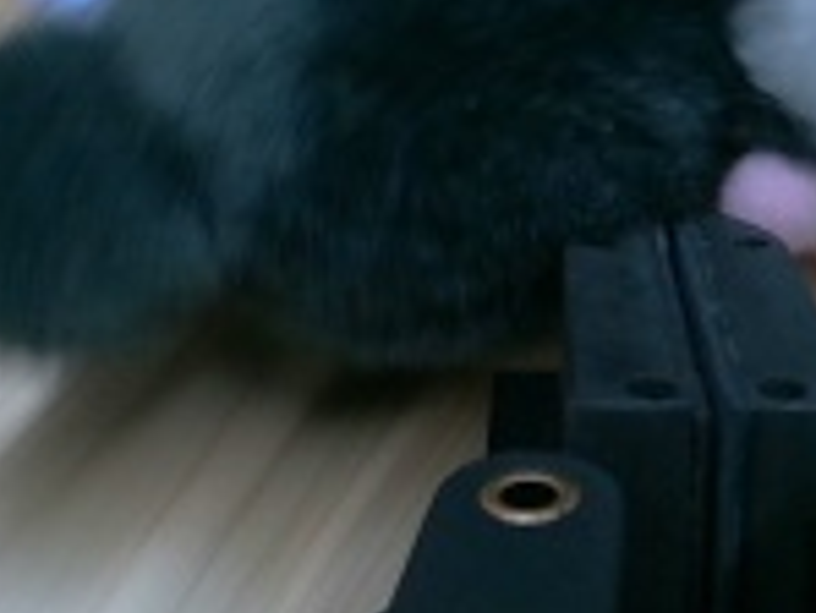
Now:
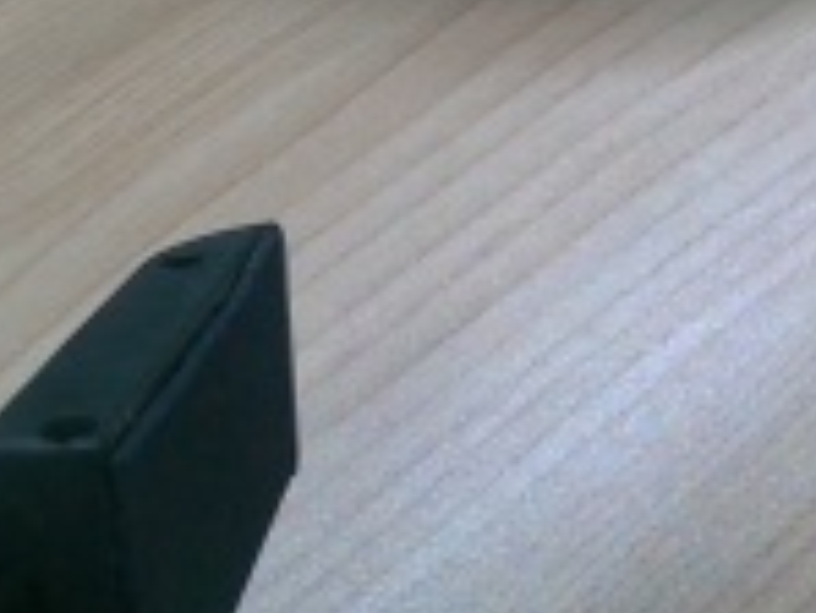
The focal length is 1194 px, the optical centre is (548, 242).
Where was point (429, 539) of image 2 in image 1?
out of view
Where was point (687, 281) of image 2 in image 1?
out of view
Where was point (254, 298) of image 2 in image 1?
on the gripper
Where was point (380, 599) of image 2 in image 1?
out of view
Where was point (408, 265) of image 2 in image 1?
out of view
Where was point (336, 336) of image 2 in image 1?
out of view
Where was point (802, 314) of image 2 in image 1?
out of view
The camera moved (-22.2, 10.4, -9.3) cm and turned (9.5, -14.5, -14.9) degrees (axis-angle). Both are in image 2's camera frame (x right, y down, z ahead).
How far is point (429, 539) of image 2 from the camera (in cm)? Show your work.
In image 1: out of view, so can't triangulate
Depth by eye ≈ 14.0 cm
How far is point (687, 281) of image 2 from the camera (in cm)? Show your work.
In image 1: out of view, so can't triangulate
Depth by eye ≈ 16.2 cm
